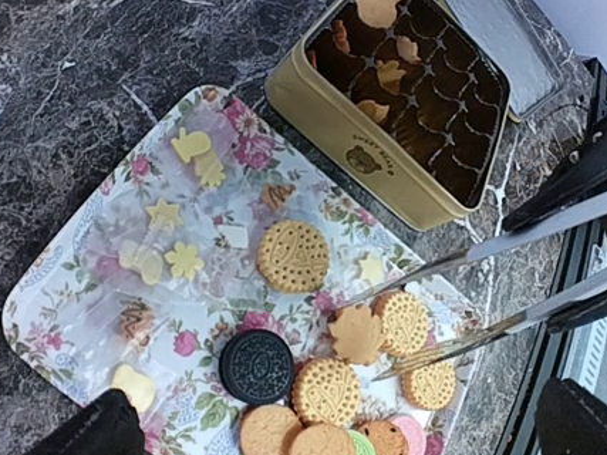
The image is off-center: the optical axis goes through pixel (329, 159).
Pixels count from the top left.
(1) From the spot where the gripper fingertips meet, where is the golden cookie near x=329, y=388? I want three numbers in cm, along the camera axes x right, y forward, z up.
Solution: (-0.3, 19.3, -9.0)
